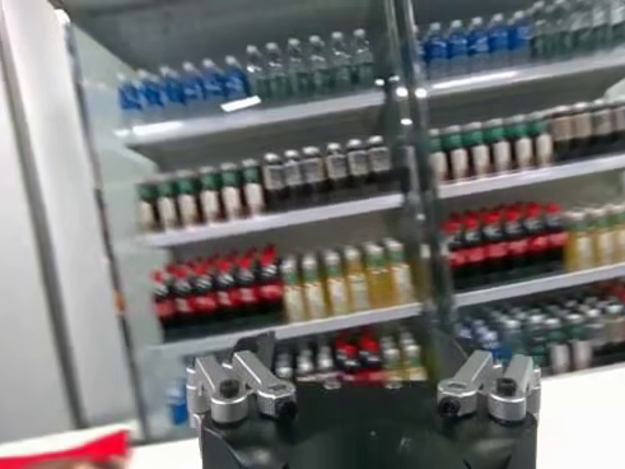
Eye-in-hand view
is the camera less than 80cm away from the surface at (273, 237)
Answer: no
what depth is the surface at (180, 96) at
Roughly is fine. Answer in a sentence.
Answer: The surface at (180, 96) lies at roughly 140cm from the camera.
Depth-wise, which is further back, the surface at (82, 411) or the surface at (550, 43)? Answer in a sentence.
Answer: Of the surface at (82, 411) and the surface at (550, 43), the one farther from the camera is the surface at (82, 411).
